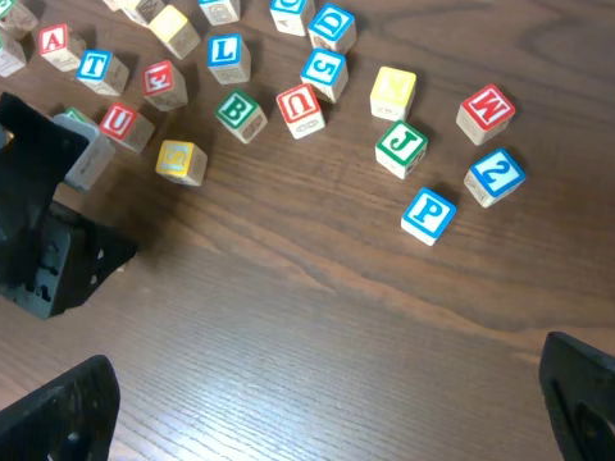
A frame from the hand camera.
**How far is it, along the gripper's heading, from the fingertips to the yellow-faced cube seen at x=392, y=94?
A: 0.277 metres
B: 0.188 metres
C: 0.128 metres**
A

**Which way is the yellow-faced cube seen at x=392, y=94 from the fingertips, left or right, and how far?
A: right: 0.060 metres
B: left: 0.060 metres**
A

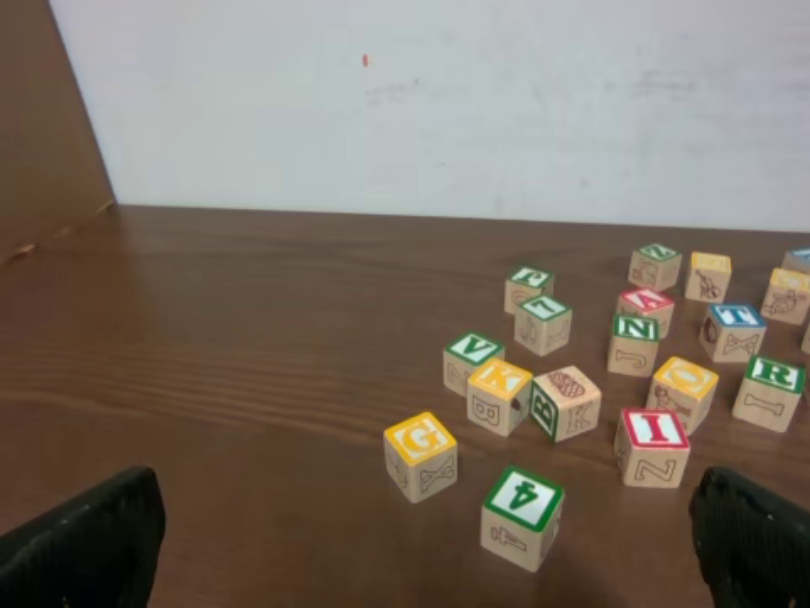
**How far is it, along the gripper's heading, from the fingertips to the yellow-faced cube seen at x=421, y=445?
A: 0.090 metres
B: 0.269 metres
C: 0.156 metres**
C

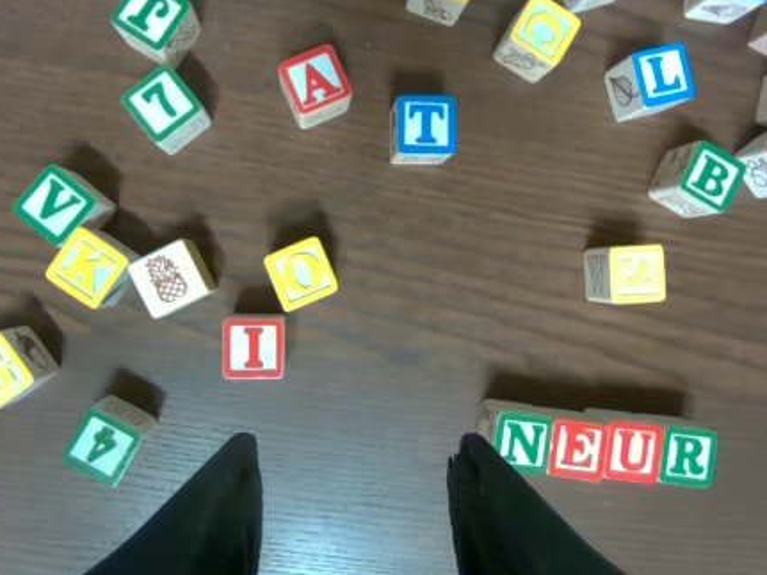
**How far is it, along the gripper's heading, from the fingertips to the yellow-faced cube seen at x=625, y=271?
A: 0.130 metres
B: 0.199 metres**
B

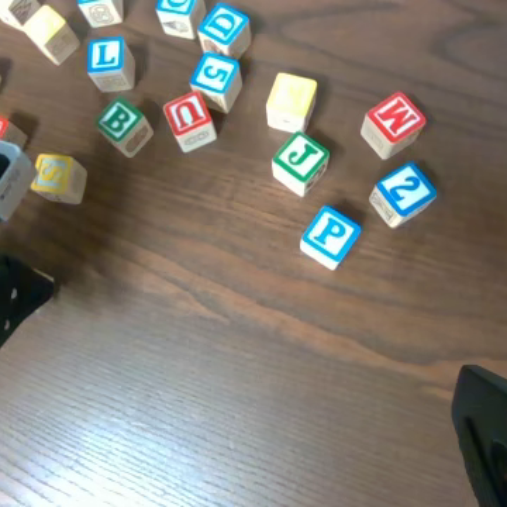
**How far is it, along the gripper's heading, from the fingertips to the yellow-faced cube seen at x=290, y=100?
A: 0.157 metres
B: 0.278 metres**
B

